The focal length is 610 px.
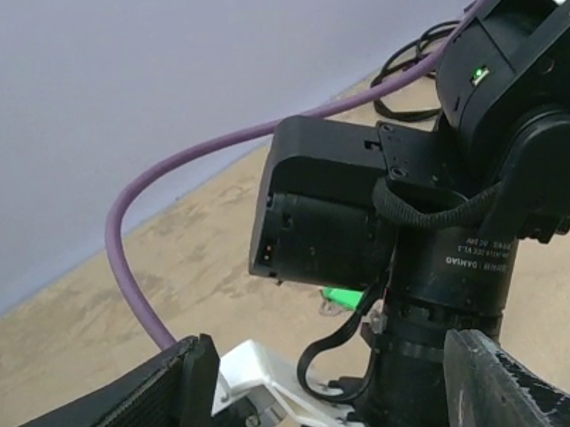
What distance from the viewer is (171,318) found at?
583 millimetres

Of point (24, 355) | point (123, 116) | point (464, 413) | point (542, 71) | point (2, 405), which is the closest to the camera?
point (464, 413)

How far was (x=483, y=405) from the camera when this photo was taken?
0.336ft

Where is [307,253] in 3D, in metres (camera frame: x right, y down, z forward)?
(0.010, 0.016, 0.246)

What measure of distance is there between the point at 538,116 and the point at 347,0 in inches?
26.92

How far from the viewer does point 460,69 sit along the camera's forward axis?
0.241 metres

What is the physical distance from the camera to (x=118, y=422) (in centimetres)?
9.2

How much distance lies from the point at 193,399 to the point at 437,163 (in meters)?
0.159

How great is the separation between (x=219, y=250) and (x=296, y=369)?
37.1 centimetres

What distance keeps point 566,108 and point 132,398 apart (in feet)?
0.588

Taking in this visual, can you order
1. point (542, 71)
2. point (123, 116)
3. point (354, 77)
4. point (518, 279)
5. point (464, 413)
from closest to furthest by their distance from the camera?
point (464, 413) < point (542, 71) < point (518, 279) < point (123, 116) < point (354, 77)

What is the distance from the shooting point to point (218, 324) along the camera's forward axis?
55.6cm

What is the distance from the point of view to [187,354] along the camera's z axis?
4.95 inches

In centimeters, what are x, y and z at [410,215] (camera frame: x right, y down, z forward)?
(4.9, 0.1, 23.2)

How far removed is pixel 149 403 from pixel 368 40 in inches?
33.25

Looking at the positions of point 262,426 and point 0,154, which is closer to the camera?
point 262,426

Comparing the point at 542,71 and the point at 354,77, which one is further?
the point at 354,77

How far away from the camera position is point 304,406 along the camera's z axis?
260mm

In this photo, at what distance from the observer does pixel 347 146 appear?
0.807ft

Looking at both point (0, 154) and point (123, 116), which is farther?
point (123, 116)

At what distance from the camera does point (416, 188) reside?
23.4cm

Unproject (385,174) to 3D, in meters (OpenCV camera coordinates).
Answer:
(0.040, -0.015, 0.237)

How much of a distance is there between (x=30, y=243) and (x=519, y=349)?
0.541 meters
